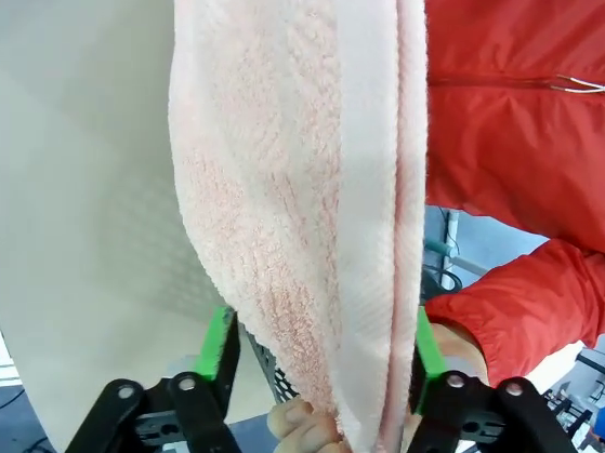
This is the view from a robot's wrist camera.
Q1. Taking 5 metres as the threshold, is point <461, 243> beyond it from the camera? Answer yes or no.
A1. no

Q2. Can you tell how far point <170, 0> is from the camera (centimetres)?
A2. 42.3 centimetres

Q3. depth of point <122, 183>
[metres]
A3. 0.460 metres

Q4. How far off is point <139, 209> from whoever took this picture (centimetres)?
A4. 47.7 centimetres

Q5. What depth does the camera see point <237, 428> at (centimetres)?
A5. 178.7 centimetres

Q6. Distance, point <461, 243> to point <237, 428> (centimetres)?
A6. 164.0 centimetres

